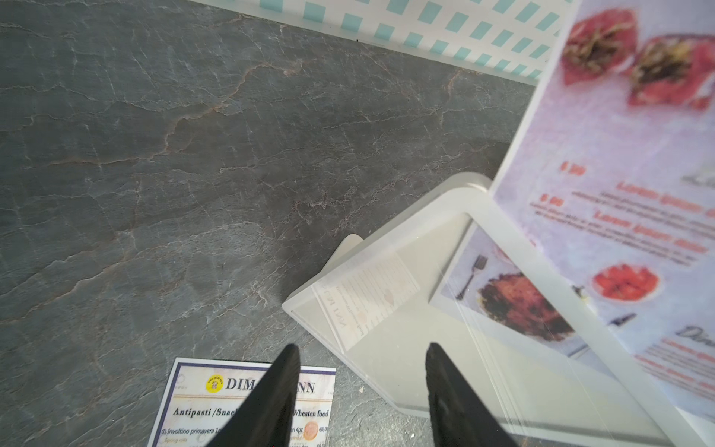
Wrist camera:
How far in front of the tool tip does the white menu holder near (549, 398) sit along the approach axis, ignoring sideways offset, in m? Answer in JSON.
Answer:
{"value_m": 0.020}
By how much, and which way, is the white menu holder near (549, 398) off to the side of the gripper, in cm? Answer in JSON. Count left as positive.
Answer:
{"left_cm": -10.6}
